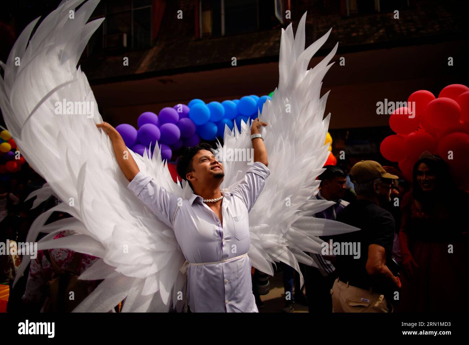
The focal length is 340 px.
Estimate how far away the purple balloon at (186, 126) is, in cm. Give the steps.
Edge pixels: (186, 117), (186, 138)
Actual span ≈ 30.6 cm
Apparent span = 138 - 117 = 21 px
Depth = focal length · actual span / apparent span = 340 · 30.6 / 21 = 495.4 cm
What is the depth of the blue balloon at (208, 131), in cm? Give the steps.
Edge pixels: (197, 131), (217, 131)
Actual span ≈ 29.5 cm
Apparent span = 217 - 197 = 20 px
Depth = focal length · actual span / apparent span = 340 · 29.5 / 20 = 501.5 cm
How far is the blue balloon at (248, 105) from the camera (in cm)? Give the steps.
Edge pixels: (247, 95), (247, 116)
Actual span ≈ 29.8 cm
Apparent span = 116 - 95 = 21 px
Depth = focal length · actual span / apparent span = 340 · 29.8 / 21 = 482.5 cm
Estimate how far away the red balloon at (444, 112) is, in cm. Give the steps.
Edge pixels: (423, 114), (460, 114)
Actual span ≈ 27.0 cm
Apparent span = 460 - 423 = 37 px
Depth = focal length · actual span / apparent span = 340 · 27.0 / 37 = 248.1 cm
